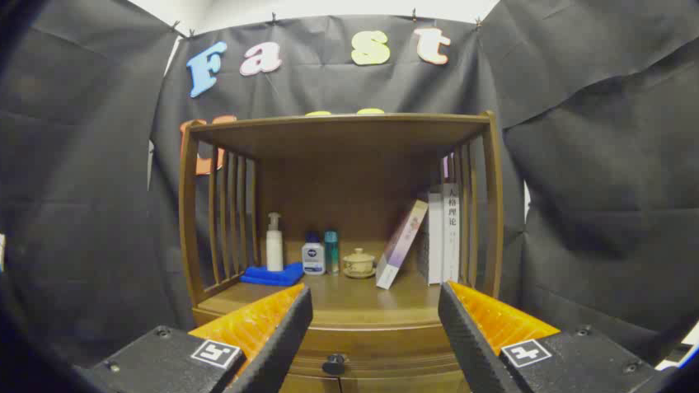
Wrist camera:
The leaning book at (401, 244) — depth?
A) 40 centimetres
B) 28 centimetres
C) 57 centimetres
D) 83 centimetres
C
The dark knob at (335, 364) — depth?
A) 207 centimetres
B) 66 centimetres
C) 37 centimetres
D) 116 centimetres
C
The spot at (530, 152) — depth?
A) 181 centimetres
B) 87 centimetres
B
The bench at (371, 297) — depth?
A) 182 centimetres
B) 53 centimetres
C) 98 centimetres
B
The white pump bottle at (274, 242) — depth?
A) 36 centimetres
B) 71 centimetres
B
